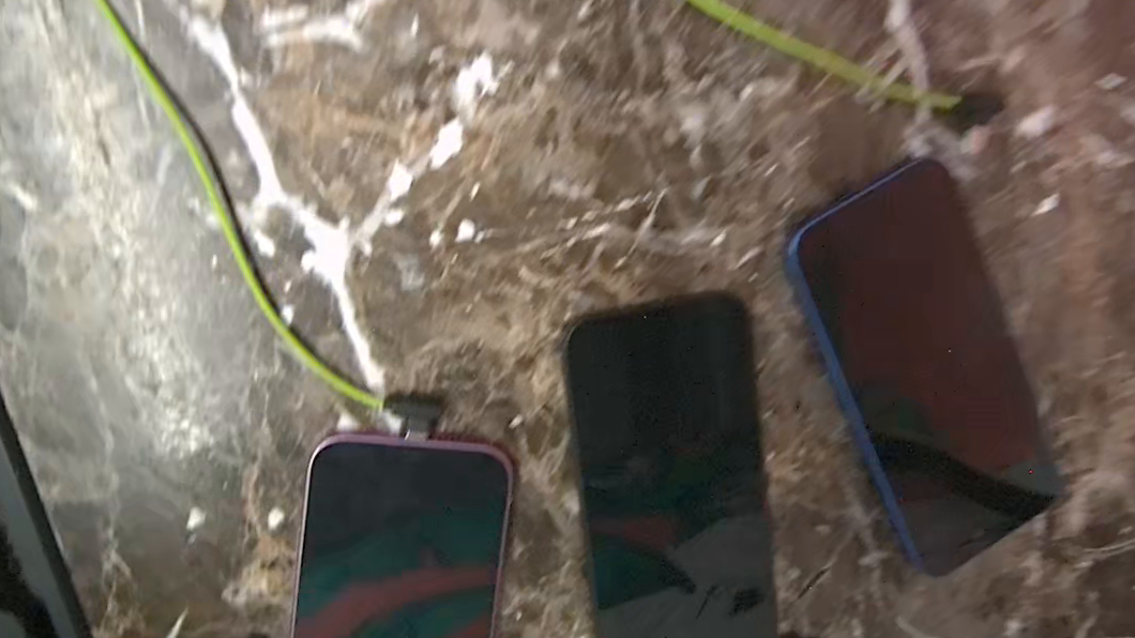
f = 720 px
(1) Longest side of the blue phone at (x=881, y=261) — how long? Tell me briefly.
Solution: It's about 14.6 cm long.
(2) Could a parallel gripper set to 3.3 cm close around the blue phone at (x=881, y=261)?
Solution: No
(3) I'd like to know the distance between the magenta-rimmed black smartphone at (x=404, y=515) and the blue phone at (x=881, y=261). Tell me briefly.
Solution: It comes to 19.4 cm.
